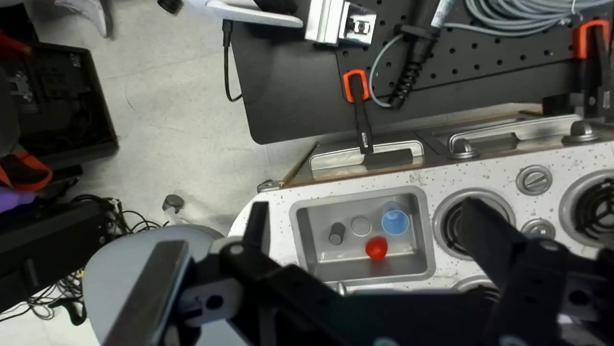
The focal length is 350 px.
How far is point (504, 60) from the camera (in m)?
0.425
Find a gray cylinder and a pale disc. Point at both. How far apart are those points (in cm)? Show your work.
Gray cylinder: at (337, 233), depth ≈ 70.2 cm
Pale disc: at (361, 226), depth ≈ 74.0 cm
Gap in the image plane ≈ 5.5 cm
Depth gap = 74.0 - 70.2 = 3.8 cm
Straight-line distance = √(gap in the image plane² + depth gap²) = √(5.5² + 3.8²) = 6.7 cm
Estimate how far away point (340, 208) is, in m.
0.739
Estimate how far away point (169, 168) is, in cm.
136.0
